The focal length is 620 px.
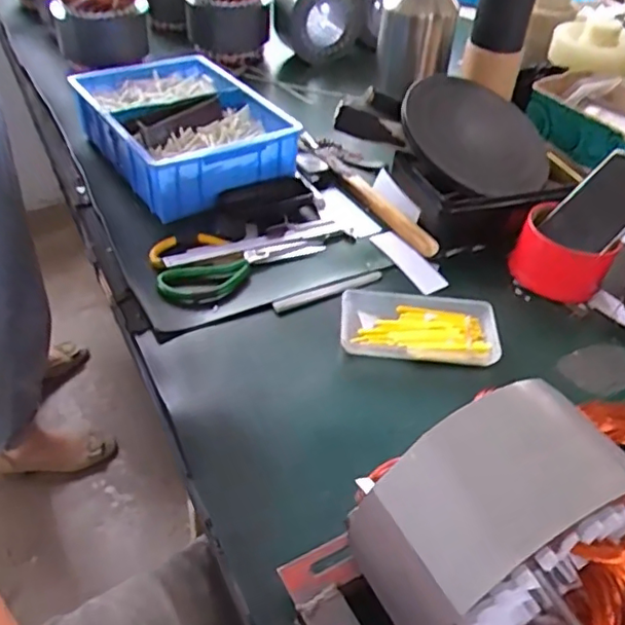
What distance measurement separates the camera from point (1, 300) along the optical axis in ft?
3.229

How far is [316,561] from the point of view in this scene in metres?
0.416

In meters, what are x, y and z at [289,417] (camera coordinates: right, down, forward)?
(-0.020, 0.093, 0.544)

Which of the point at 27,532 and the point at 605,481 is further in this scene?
the point at 27,532

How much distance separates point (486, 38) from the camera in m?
0.873

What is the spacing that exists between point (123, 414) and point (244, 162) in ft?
3.143

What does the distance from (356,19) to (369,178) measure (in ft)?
1.515

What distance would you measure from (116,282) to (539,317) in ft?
1.488

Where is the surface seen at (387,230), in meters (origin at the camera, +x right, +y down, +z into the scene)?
(0.090, -0.098, 0.743)

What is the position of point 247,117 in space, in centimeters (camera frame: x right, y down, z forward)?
(-8.4, -25.1, 79.7)

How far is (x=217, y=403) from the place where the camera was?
0.547m

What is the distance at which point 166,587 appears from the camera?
620mm

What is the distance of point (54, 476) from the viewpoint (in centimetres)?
131.0

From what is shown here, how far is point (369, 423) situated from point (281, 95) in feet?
2.542

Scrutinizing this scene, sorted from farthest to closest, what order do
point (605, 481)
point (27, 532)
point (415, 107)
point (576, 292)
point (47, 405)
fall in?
point (47, 405)
point (27, 532)
point (415, 107)
point (576, 292)
point (605, 481)

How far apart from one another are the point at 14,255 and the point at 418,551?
33.56 inches

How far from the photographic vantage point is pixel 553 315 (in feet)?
2.190

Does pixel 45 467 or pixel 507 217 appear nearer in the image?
pixel 507 217

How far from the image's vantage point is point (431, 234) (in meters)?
0.722

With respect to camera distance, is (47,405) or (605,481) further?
(47,405)

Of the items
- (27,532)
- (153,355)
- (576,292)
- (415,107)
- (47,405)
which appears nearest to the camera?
(153,355)

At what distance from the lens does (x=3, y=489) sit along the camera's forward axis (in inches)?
51.96

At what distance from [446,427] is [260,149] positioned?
51.1 centimetres
